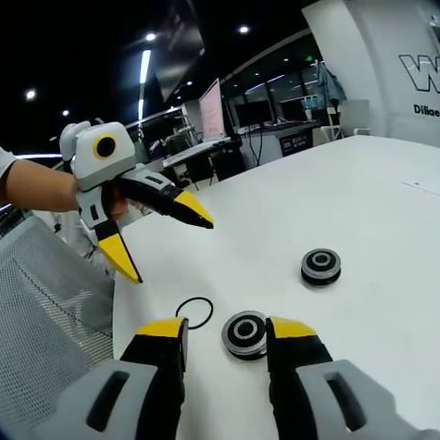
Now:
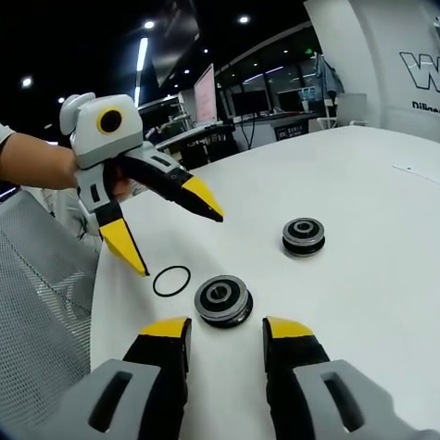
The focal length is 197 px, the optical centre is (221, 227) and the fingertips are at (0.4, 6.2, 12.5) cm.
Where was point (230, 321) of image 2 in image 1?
[255, 355]
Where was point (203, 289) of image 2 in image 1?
[230, 324]
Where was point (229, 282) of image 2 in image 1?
[254, 318]
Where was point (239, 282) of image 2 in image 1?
[263, 317]
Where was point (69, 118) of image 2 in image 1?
[69, 145]
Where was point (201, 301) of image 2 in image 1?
[228, 336]
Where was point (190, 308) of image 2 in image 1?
[215, 340]
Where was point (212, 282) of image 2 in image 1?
[238, 317]
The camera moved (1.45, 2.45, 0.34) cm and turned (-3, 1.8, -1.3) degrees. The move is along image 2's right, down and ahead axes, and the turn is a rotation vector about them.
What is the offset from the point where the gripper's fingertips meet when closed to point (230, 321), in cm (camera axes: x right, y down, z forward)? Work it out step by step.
Same point in image 1: (255, 355)
Lens distortion: too large to triangulate
Estimated depth ~ 12.9 cm
Right of the camera ~ 0.6 cm
Down from the camera ~ 6.7 cm
Offset = (right, down, depth) - fingertips = (0.6, 6.7, 12.9) - (0.4, 6.2, 12.5) = (0.2, 0.5, 0.4) cm
Is that point where the fingertips would close? yes
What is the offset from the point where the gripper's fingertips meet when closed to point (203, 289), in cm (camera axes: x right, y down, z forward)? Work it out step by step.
Same point in image 1: (230, 324)
Lens distortion: too large to triangulate
Estimated depth ~ 15.0 cm
Right of the camera ~ -1.4 cm
Down from the camera ~ 5.0 cm
Offset = (right, down, depth) - fingertips = (-1.4, 5.0, 15.0) - (0.4, 6.2, 12.5) = (-1.8, -1.2, 2.5) cm
Is that point where the fingertips would close? no
